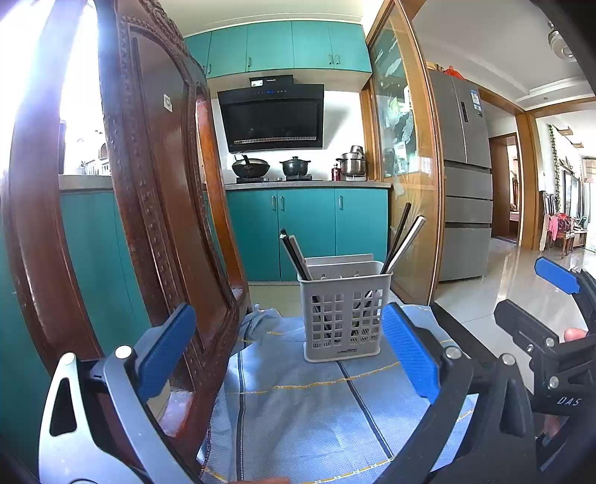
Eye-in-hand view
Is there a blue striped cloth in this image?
yes
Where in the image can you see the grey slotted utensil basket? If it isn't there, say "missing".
(345,313)
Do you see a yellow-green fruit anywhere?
no
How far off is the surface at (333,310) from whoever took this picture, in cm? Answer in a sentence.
I'd say 33.2 cm.
